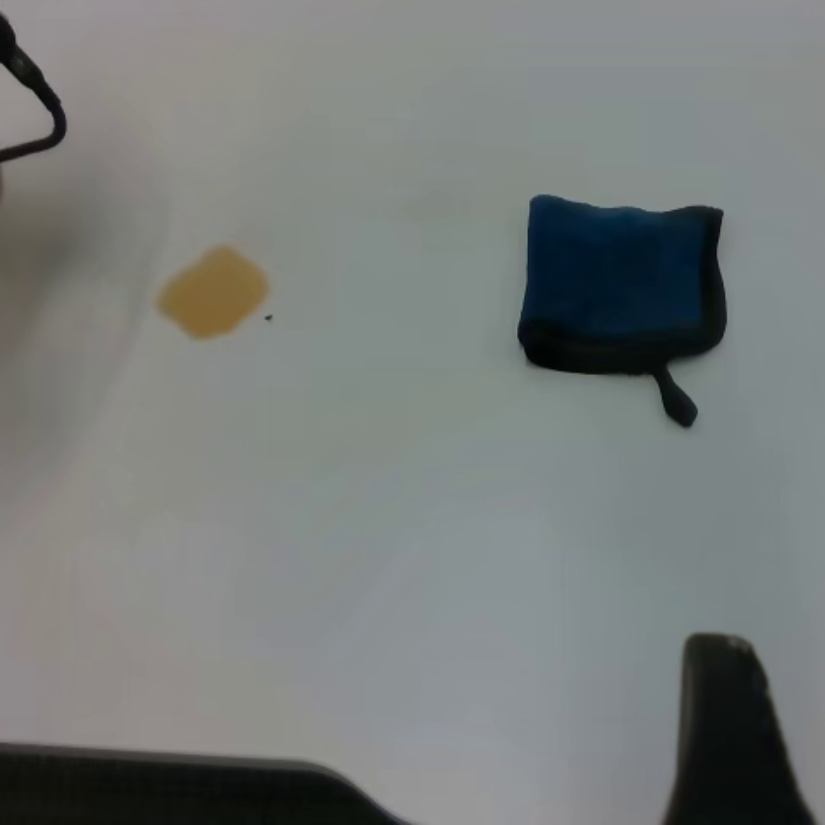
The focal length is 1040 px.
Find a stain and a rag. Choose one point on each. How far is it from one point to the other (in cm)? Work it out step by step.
Stain: at (213, 289), depth ≈ 60.6 cm
Rag: at (619, 282), depth ≈ 58.3 cm
Difference across the image ≈ 23.2 cm
Depth difference = 60.6 - 58.3 = 2.3 cm
Total distance = sqrt(difference across the image^2 + depth difference^2) = sqrt(23.2^2 + 2.3^2) = 23.3 cm
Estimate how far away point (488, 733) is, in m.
0.46
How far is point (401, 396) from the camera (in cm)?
55.9
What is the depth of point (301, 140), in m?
0.67
